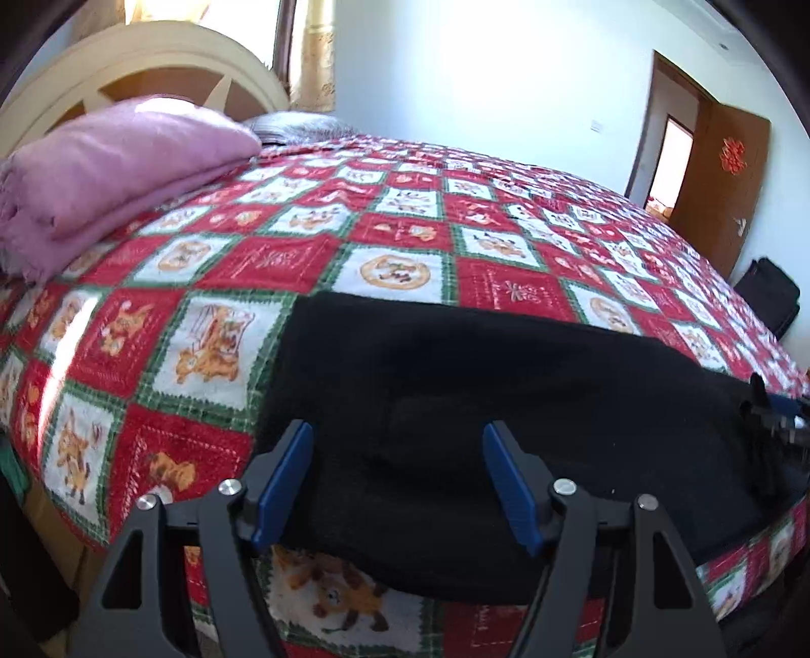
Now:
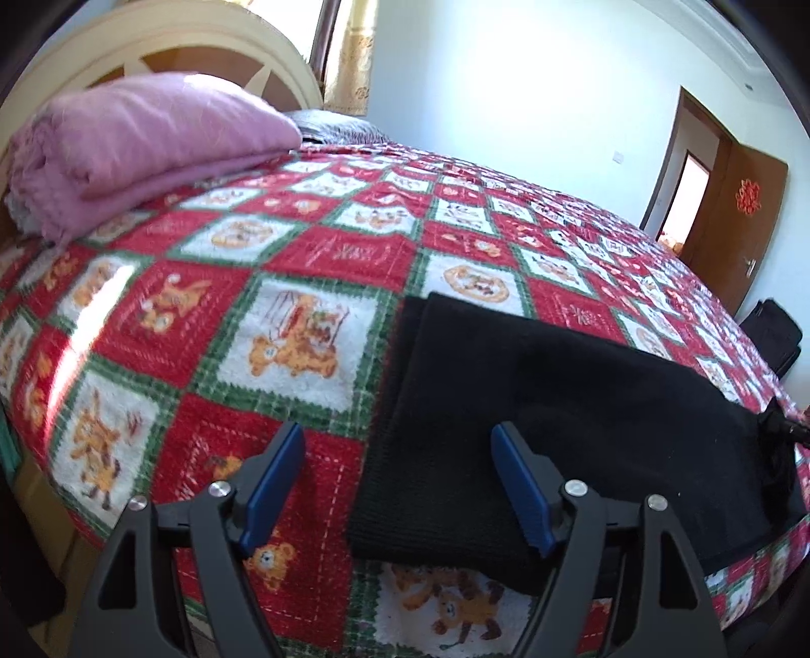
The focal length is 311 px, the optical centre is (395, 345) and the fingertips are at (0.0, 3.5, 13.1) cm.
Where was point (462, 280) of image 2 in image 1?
[379, 270]
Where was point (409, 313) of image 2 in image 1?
[298, 313]
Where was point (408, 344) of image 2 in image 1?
[287, 345]
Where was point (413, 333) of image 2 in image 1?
[294, 333]
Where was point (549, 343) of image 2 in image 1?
[442, 329]
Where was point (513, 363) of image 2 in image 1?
[384, 354]
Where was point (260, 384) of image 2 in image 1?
[182, 391]
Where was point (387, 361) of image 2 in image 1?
[275, 362]
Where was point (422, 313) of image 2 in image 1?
[305, 312]
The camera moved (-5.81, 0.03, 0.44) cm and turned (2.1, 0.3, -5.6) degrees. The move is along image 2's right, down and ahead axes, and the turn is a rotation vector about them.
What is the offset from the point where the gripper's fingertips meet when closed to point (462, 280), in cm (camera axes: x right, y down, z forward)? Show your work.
Match in image 1: (379, 270)
Lens distortion: small
Without the rotation = (379, 270) rotated by (-2.1, -0.3, 5.6) degrees = (384, 281)
Disparity in x = 384 - 462 = -78 px
Pixels from centre = 384 - 395 = -11 px
Depth = (focal length * move right - pixels from centre * move ahead) / disparity = (311 * (-5.81) - (-11) * 0.44) / (-78) = (-1806.91 - (-4.84)) / (-78) = -1802.07 / (-78) = 23.1 cm
Right of the camera ≈ 5.2 cm
Down from the camera ≈ -5.0 cm
From the fingertips = (right, down, depth) - fingertips = (5.2, -5.0, 23.1) - (0.0, 3.5, 13.1) = (5.2, -8.5, 10.0) cm
Would the fingertips close on that exact spot? no
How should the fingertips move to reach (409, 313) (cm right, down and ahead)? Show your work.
Match in image 1: (298, 313)
Lens distortion: small
Without the rotation = (298, 313) rotated by (-2.1, -0.3, 5.6) degrees = (300, 315)
Disparity in x = 300 - 409 = -109 px
Pixels from centre = 300 - 395 = -95 px
Depth = (focal length * move right - pixels from centre * move ahead) / disparity = (311 * (-5.81) - (-95) * 0.44) / (-109) = (-1806.91 - (-41.8)) / (-109) = -1765.11 / (-109) = 16.2 cm
Right of the camera = (x - centre x) * depth / focal length = (409 - 395) * 16.2 / 311 = 0.7 cm
Down from the camera = (y - centre y) * depth / focal length = (313 - 345) * 16.2 / 311 = -1.7 cm
From the fingertips = (right, down, depth) - fingertips = (0.7, -1.7, 16.2) - (0.0, 3.5, 13.1) = (0.7, -5.2, 3.1) cm
Would the fingertips close on that exact spot? no
